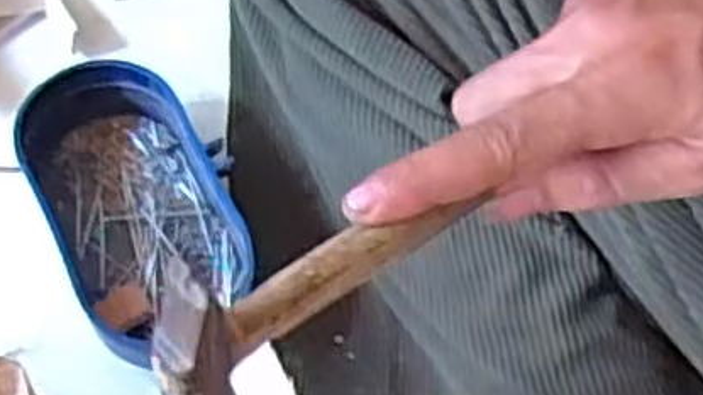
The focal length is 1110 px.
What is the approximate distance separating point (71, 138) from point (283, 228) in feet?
0.391

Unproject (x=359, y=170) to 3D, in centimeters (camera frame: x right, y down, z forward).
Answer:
(0.4, -1.2, 49.4)

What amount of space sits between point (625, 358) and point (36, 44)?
344mm

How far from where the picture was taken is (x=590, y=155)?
34.8 centimetres

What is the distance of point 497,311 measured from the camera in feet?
1.548

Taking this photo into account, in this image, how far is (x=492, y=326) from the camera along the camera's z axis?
474mm

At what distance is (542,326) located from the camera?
1.538 ft

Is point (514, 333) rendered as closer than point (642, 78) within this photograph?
No

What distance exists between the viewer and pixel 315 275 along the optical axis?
32.4 cm

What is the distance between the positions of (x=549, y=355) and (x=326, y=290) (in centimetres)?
17.1

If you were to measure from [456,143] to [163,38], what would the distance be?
0.313 metres

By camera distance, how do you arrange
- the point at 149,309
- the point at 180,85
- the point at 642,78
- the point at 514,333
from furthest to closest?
the point at 180,85 → the point at 149,309 → the point at 514,333 → the point at 642,78

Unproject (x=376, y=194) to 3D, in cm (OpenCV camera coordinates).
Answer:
(0.7, -0.1, 33.3)

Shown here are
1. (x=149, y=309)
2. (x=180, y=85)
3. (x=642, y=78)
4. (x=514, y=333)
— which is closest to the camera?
(x=642, y=78)

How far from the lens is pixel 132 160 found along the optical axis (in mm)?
565

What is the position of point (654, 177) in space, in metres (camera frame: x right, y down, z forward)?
(0.094, -0.007, 0.355)

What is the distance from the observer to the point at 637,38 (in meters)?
0.339

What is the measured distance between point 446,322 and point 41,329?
193 mm

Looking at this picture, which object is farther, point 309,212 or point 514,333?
point 309,212

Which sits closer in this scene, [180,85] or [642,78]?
[642,78]

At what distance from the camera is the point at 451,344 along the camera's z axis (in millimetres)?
487

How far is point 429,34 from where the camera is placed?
1.573 ft
